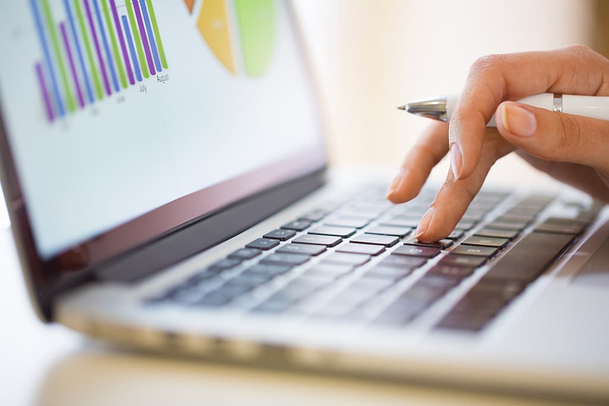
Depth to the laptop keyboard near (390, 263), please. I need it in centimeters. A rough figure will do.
42cm
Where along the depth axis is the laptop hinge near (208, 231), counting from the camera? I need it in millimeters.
474mm
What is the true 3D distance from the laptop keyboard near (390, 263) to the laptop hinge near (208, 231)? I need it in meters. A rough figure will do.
0.10m
